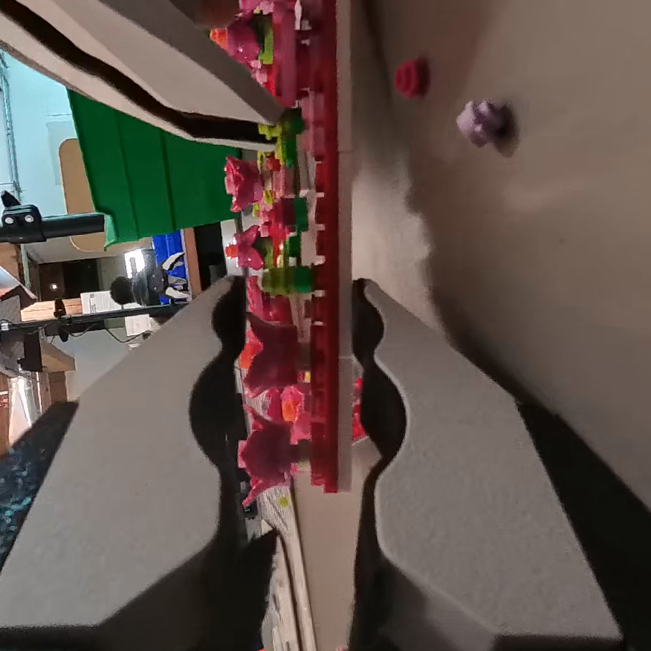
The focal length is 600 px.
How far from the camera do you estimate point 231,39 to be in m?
0.183

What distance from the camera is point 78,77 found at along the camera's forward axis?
0.580 feet

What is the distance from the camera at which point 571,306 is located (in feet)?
0.295

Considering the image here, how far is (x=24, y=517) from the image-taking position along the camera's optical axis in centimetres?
7.3

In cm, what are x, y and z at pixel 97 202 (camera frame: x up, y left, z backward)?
(8.2, 15.5, -40.0)

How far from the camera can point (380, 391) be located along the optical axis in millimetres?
102

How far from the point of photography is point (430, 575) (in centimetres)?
6.8

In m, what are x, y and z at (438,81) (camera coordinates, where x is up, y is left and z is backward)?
(0.048, -0.022, -0.122)

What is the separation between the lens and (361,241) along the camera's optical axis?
0.184m

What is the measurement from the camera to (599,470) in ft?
0.279

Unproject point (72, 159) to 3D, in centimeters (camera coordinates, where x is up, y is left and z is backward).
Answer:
(49.6, 76.9, -178.4)

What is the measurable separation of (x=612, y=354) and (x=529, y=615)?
0.120 ft

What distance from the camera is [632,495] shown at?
0.081m
